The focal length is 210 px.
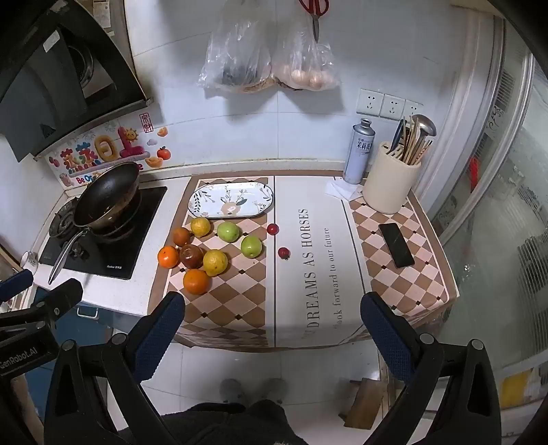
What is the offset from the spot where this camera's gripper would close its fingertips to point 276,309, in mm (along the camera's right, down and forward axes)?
(7, 143, 343)

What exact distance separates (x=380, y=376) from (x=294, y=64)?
149.0 centimetres

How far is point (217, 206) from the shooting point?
671 millimetres

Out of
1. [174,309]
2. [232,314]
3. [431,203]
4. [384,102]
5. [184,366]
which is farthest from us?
[184,366]

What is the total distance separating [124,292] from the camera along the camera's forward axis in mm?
489

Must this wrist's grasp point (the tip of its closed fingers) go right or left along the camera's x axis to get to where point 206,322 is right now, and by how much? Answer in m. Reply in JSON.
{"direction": "left", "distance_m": 0.157}

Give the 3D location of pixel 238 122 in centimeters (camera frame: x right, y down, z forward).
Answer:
(-11.5, -37.4, 64.2)

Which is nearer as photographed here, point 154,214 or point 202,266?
point 202,266

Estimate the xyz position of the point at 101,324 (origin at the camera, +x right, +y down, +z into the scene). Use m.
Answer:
(-1.073, 0.575, 0.913)

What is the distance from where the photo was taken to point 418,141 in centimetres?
46.8

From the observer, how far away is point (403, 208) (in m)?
0.666

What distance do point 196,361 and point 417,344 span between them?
1.297 m

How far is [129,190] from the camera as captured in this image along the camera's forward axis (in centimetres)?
54.1

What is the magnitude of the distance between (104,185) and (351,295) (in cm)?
94.7

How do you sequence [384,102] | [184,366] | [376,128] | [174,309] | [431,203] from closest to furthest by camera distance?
1. [174,309]
2. [384,102]
3. [376,128]
4. [431,203]
5. [184,366]

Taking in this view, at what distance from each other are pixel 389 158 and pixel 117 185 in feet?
3.120

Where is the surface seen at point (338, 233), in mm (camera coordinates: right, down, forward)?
(193, 2, 605)

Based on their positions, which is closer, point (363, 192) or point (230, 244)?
point (230, 244)

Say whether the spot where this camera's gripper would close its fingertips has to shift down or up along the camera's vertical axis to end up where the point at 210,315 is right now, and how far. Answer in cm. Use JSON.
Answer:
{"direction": "down", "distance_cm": 15.9}

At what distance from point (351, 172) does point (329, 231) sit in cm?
26.1

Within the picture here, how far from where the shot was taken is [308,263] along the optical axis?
1.800 ft

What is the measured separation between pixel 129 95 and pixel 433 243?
3.565 feet

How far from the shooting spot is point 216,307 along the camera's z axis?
18.71 inches

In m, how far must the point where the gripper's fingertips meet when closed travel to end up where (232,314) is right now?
0.383

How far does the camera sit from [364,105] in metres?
0.566

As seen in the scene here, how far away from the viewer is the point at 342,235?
1.971 feet

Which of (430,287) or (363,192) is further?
(363,192)
